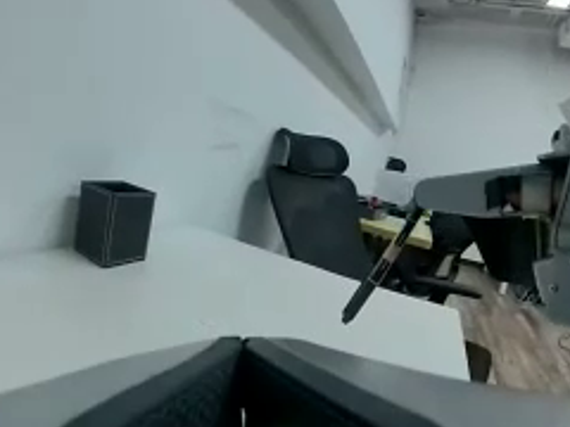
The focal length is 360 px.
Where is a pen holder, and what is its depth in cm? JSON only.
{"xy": [115, 221], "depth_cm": 50.9}
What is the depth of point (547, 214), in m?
0.19
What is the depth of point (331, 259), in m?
1.19
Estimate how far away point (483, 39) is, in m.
4.53
